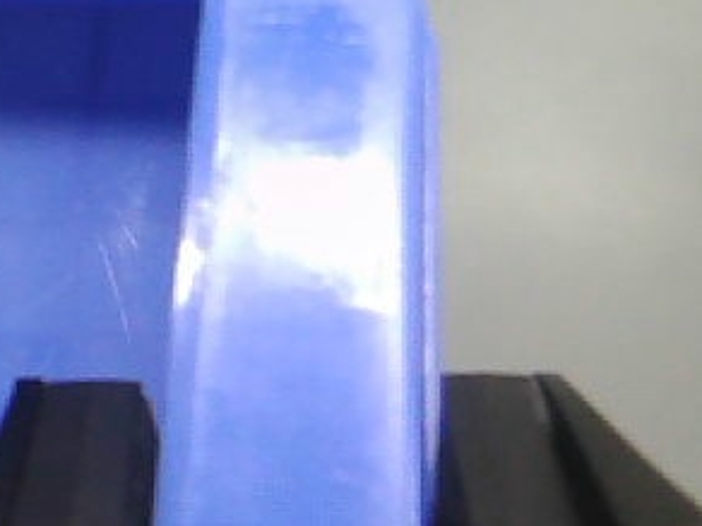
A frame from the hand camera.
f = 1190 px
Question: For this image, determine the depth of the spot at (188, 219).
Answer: 0.109 metres.

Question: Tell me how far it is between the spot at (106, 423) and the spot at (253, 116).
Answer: 0.032 metres.

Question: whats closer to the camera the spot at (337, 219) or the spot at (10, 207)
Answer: The spot at (337, 219).

